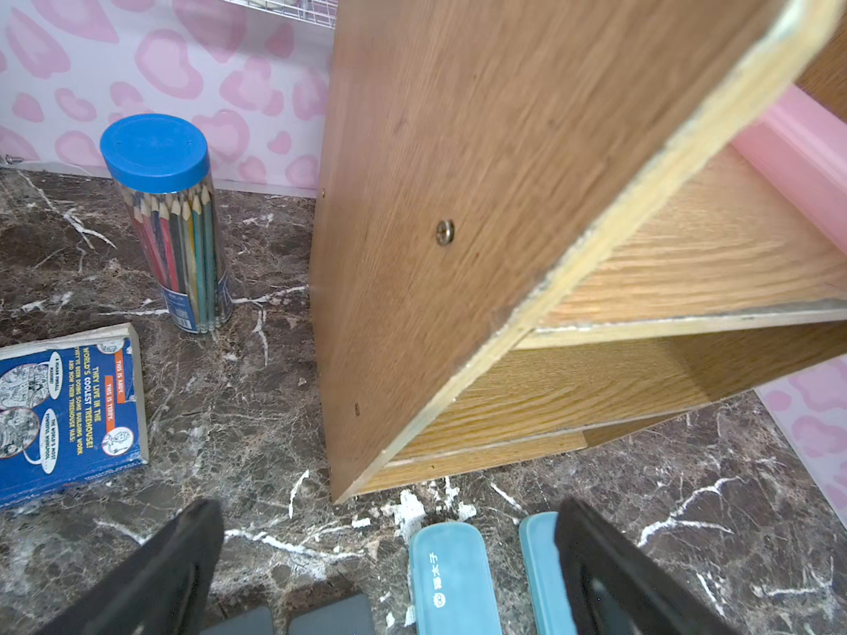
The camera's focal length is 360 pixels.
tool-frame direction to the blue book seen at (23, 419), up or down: down
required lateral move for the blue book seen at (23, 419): left
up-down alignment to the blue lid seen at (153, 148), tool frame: up 7.4 cm
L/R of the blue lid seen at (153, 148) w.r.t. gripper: left
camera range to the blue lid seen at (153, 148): 25.2 cm
